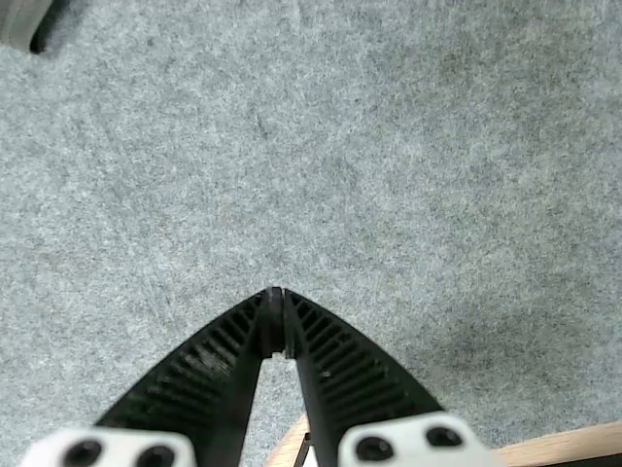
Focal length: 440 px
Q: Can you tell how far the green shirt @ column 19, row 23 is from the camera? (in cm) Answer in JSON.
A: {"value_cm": 21.4}
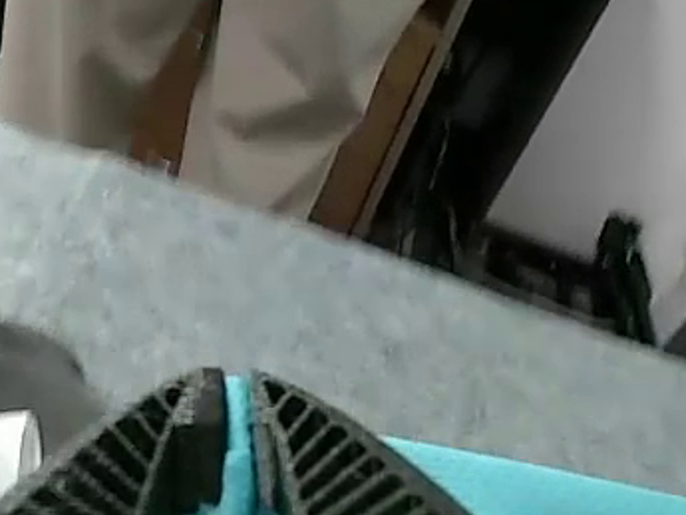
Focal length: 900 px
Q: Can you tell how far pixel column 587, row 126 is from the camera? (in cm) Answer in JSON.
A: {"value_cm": 156.5}
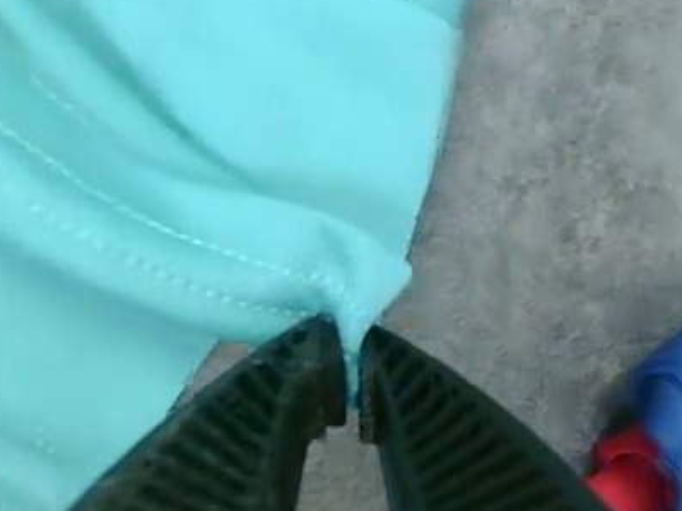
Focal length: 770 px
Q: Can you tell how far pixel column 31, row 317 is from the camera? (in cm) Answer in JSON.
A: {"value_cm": 15.1}
